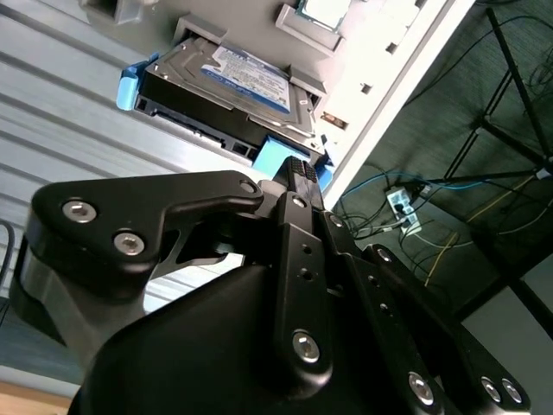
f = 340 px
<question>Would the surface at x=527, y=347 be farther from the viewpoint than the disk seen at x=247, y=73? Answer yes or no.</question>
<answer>yes</answer>
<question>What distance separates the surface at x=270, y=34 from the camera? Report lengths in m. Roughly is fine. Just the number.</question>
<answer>0.29</answer>
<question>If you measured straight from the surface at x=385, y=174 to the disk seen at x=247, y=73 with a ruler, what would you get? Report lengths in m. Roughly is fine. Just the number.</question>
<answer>1.16</answer>
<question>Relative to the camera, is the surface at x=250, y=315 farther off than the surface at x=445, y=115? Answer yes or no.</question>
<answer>no</answer>
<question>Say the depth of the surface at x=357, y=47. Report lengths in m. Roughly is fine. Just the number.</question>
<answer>0.30</answer>
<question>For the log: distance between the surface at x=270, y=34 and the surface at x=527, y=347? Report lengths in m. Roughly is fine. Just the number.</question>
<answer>1.65</answer>
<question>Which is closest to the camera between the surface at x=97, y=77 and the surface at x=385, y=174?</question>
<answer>surface at x=97, y=77</answer>
